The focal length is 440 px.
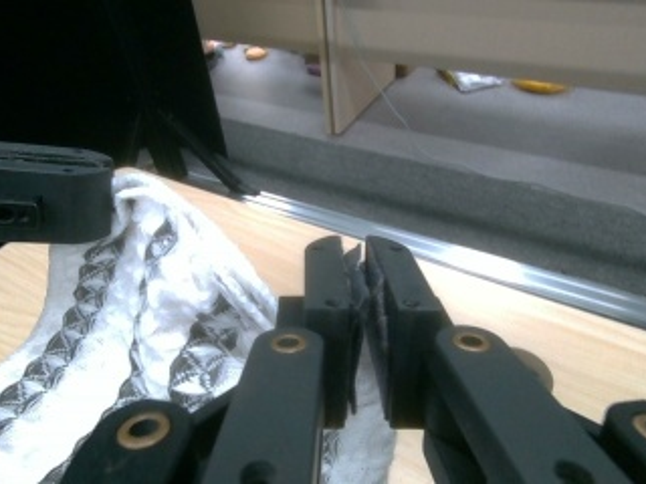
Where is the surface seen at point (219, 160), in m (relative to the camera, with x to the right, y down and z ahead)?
(-0.346, -0.271, 1.449)

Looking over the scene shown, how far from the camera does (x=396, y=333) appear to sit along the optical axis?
7.4 cm

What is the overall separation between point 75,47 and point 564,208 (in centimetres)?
147.0

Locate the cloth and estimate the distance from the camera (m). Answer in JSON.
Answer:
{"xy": [158, 303], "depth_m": 0.146}

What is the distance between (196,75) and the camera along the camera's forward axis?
1287 millimetres

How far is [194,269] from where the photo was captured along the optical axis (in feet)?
0.504

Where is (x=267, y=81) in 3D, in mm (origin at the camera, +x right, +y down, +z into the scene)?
(-272, -783, 2131)

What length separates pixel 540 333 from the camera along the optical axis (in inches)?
14.18

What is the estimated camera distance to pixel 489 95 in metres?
1.856

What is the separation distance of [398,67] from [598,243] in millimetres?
1198

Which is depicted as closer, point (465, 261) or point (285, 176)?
point (465, 261)

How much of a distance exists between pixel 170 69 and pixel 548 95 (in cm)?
147.8

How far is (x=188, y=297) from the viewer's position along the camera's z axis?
148 millimetres

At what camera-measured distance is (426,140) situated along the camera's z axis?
5.455 feet

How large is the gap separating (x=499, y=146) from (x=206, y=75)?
103.8 centimetres

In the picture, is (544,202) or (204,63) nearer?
(204,63)

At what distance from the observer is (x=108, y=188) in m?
0.136

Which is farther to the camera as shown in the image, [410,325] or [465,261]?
[465,261]
